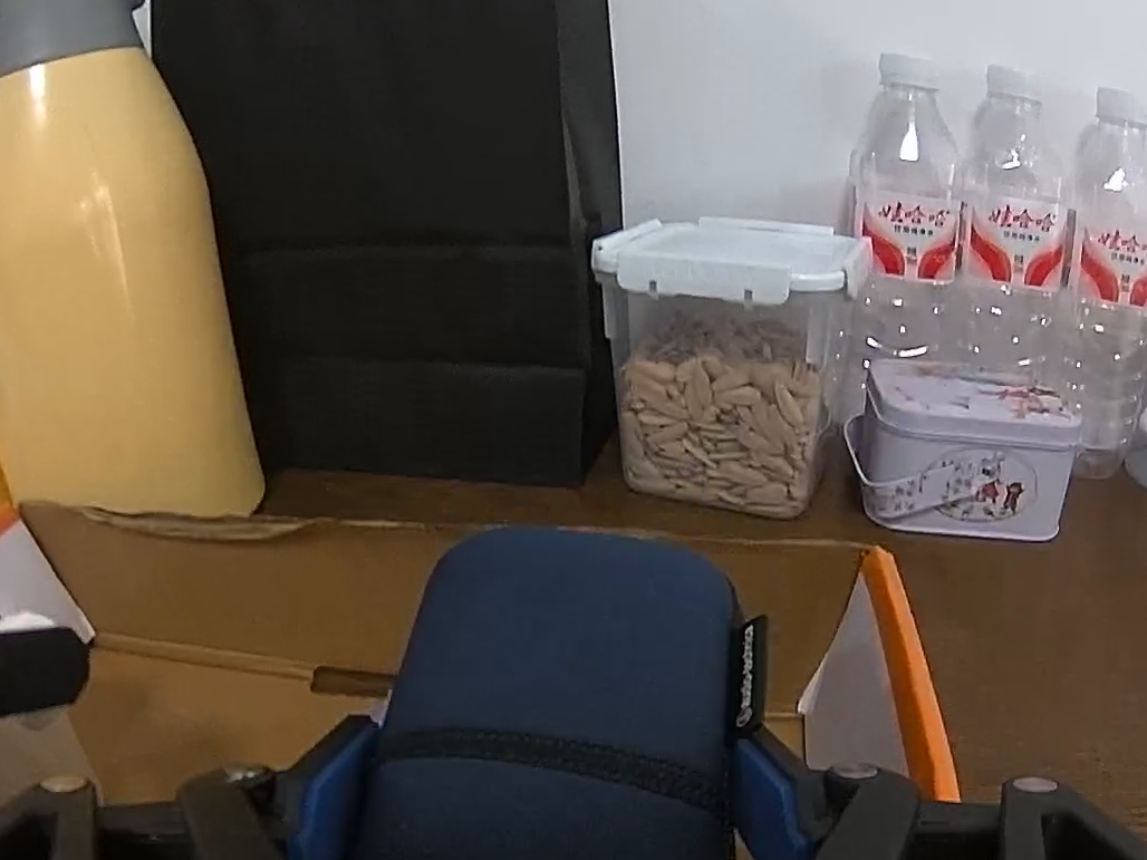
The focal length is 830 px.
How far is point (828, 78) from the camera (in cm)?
40.0
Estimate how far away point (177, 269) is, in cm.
34.2
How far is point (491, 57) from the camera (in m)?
0.338
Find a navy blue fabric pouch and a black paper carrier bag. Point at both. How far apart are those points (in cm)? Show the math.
Navy blue fabric pouch: at (546, 794), depth ≈ 11.6 cm
Black paper carrier bag: at (384, 65), depth ≈ 35.8 cm
Offset across the image ≈ 28.2 cm
Depth offset = 35.8 − 11.6 = 24.2 cm
Total distance = √(offset across the image² + depth offset²) = √(28.2² + 24.2²) = 37.2 cm
